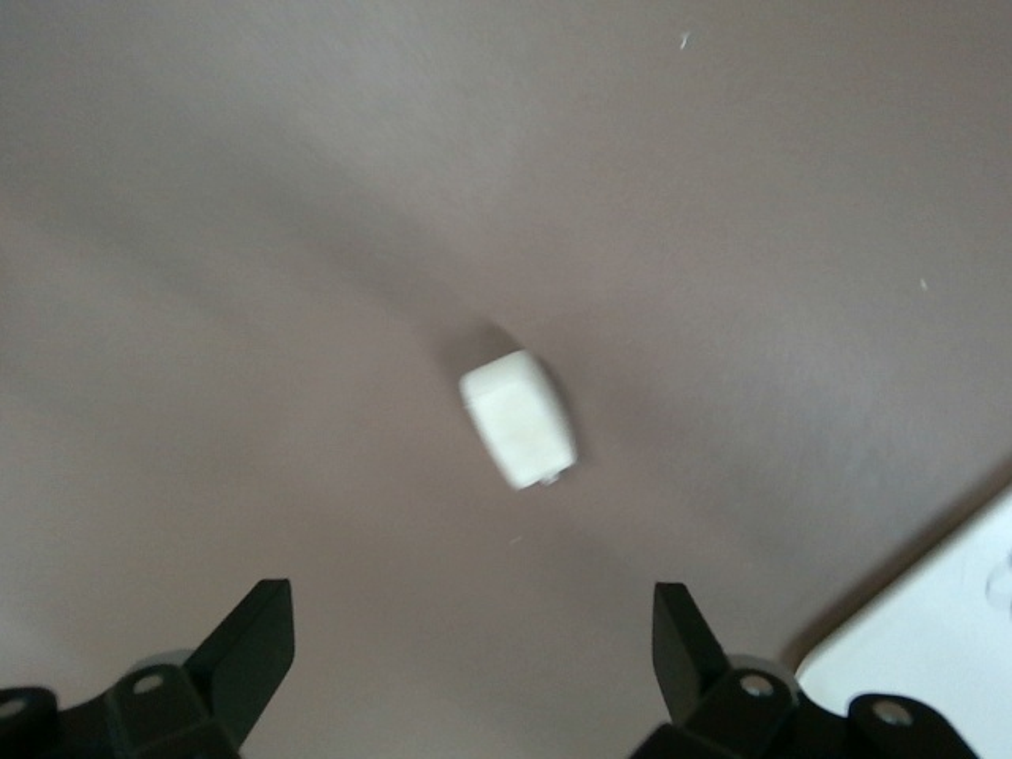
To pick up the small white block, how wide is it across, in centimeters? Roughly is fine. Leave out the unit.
4
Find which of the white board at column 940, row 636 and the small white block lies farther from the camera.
white board
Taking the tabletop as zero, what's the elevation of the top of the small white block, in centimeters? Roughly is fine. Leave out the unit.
4
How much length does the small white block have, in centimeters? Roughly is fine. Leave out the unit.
6
